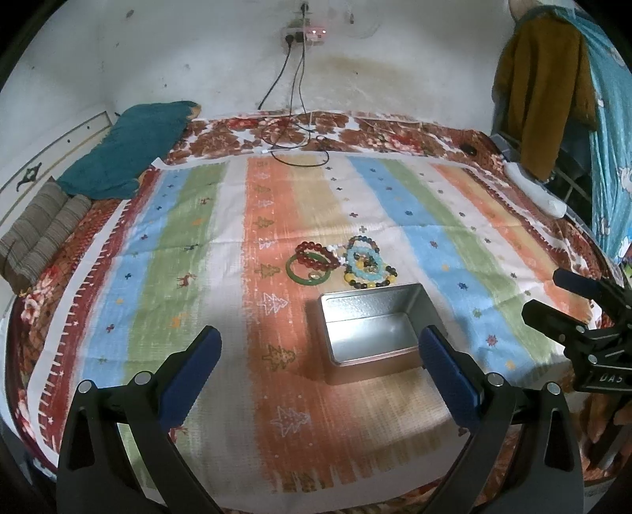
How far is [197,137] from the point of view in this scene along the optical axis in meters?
0.779

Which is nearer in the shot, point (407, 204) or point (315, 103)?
point (407, 204)

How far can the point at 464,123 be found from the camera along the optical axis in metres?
1.042

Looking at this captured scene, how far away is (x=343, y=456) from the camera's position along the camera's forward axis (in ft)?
0.638

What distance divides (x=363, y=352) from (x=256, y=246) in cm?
25.3

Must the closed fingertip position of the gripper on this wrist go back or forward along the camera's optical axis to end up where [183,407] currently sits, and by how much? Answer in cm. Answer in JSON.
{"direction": "back", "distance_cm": 6.5}

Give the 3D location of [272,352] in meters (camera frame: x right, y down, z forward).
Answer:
(-0.059, 0.113, 0.282)

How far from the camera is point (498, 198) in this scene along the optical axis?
710 millimetres

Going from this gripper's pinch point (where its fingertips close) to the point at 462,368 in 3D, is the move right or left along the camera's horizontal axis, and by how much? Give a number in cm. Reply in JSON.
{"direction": "right", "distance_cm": 5.2}

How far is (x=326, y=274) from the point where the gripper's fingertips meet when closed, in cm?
26.1

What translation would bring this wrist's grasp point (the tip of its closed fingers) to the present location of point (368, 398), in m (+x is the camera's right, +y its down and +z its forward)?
(0.057, 0.126, 0.118)

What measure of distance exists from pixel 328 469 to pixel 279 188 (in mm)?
559

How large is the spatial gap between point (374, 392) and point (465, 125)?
4.735ft

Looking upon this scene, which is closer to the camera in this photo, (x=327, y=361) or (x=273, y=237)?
(x=327, y=361)

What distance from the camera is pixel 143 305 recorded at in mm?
305

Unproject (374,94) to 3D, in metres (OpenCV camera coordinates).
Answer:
(0.254, -0.775, 0.921)

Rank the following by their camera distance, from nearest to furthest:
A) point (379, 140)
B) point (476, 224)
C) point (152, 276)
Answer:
point (152, 276) < point (476, 224) < point (379, 140)

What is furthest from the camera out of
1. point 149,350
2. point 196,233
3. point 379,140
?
point 379,140

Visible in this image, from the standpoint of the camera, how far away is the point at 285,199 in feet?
1.753

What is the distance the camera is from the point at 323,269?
0.399 m

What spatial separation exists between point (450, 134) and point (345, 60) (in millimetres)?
641

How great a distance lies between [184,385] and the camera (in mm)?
70

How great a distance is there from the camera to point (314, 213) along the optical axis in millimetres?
506

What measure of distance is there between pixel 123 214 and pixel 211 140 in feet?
1.513

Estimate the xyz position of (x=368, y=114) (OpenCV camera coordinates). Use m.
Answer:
(0.227, -0.683, 0.974)

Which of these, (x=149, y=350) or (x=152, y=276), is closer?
(x=149, y=350)

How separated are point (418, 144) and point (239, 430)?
1112 mm
